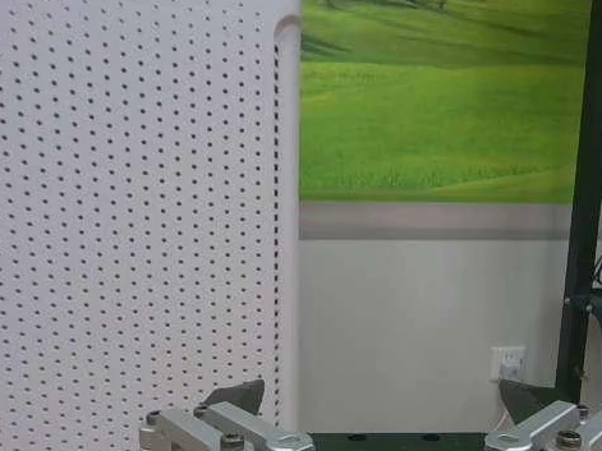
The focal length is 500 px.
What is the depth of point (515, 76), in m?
1.10
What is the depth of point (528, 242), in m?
1.18
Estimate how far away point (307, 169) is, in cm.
106.8
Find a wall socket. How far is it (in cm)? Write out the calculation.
Position in the image: (506, 357)
Opposite edges: (491, 364), (524, 364)
Size in the image = 524 - 491 = 33 px
Physical size ≈ 8.1 cm
Distance from the camera = focal length × physical size / size in the image = 500 × 8.1 / 33 = 122.7 cm
